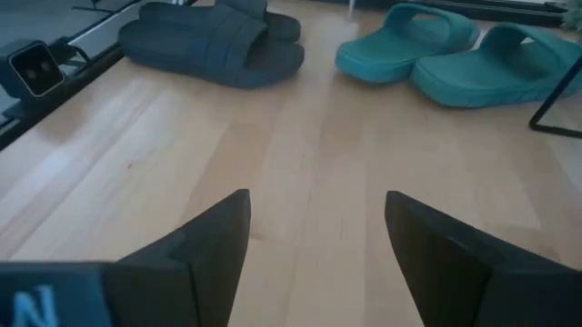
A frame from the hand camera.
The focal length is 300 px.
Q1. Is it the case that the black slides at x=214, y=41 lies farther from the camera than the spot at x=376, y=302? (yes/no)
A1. Yes

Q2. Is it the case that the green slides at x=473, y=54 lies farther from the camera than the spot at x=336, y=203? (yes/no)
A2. Yes

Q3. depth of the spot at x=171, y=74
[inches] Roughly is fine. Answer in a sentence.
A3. In camera coordinates, the spot at x=171, y=74 has a depth of 15 in.

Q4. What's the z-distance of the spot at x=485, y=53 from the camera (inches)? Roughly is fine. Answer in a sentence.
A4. The depth of the spot at x=485, y=53 is 15 in.

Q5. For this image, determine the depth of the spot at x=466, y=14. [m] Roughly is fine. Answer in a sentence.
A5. In camera coordinates, the spot at x=466, y=14 has a depth of 0.55 m.

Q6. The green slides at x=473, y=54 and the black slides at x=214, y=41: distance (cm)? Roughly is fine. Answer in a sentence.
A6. The green slides at x=473, y=54 and the black slides at x=214, y=41 are 33 cm apart.

